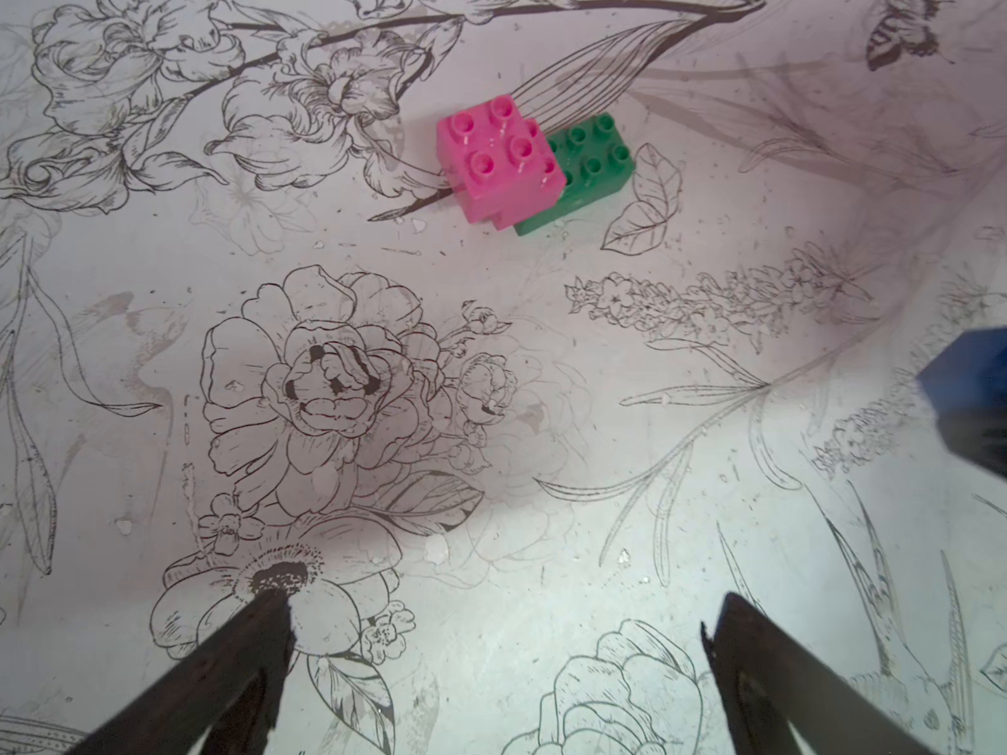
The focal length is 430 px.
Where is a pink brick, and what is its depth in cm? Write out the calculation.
Location: (497, 158)
Edges: (470, 108), (526, 218)
Apparent span = sqrt((526 - 470)^2 + (218 - 108)^2) = 123 px
Real span: about 4.6 cm
Depth = focal length * real span / apparent span = 430 * 4.6 / 123 = 16.1 cm
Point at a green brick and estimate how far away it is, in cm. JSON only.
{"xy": [596, 163], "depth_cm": 20.5}
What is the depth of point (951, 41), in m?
0.279
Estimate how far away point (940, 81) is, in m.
0.273
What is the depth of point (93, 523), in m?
0.174
